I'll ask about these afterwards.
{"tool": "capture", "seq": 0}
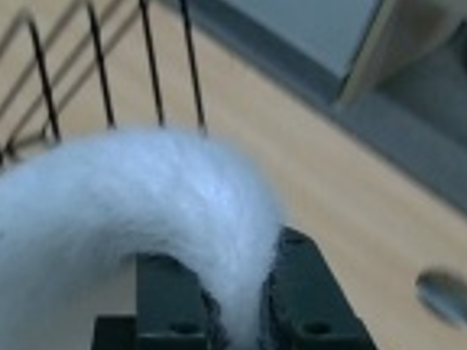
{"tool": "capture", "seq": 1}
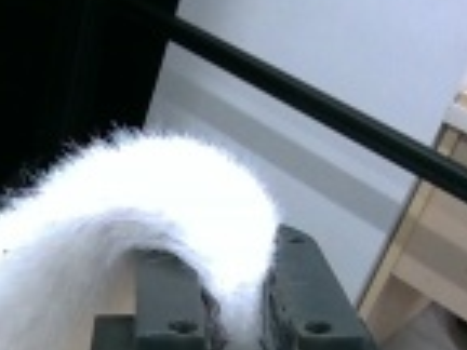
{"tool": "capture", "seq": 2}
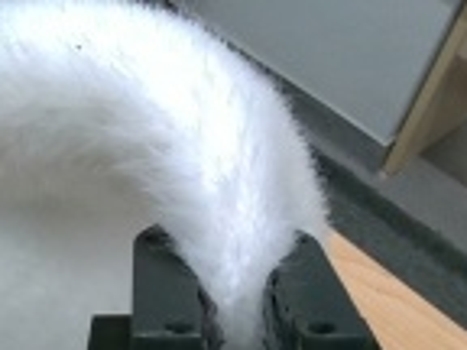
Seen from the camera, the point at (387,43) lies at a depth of one hundred fifty-one centimetres.
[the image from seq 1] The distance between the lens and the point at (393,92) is one hundred forty-two centimetres.
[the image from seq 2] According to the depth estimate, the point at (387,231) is one hundred fifty-four centimetres from the camera.
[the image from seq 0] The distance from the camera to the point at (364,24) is one hundred sixty-one centimetres.
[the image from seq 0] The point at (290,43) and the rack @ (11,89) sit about one hundred twenty-seven centimetres from each other.
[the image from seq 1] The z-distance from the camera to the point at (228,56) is one hundred thirty centimetres.
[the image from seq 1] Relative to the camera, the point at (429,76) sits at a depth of one hundred thirty-seven centimetres.
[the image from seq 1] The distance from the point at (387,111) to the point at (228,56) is thirty-five centimetres.
